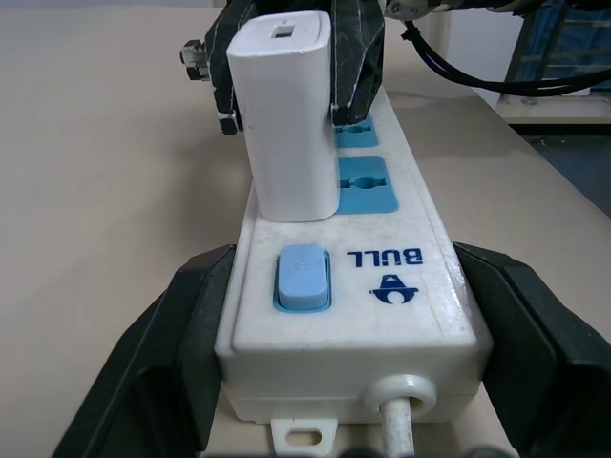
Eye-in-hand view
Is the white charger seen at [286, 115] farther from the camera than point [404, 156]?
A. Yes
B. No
B
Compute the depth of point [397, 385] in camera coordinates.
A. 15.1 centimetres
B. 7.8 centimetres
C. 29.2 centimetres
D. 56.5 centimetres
B
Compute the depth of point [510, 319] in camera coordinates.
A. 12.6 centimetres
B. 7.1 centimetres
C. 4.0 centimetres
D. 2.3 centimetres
B
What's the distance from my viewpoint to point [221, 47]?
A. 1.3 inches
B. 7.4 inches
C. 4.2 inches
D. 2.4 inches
C
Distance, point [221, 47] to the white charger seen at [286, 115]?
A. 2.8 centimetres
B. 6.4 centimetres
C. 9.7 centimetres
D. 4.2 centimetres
D
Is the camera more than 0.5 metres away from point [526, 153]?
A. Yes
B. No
B
